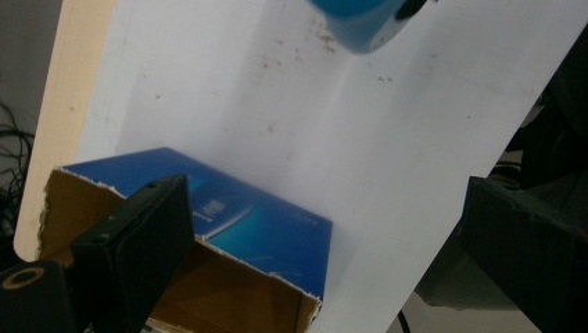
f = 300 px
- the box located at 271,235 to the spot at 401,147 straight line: 0.188 m.
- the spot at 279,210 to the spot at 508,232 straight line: 0.295 m.
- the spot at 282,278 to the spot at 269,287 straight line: 0.150 m.
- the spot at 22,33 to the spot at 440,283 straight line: 1.668 m.
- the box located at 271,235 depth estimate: 0.294 m.
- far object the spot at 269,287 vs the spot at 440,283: The spot at 440,283.
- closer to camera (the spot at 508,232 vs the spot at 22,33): The spot at 508,232.
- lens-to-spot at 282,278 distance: 0.237 m.
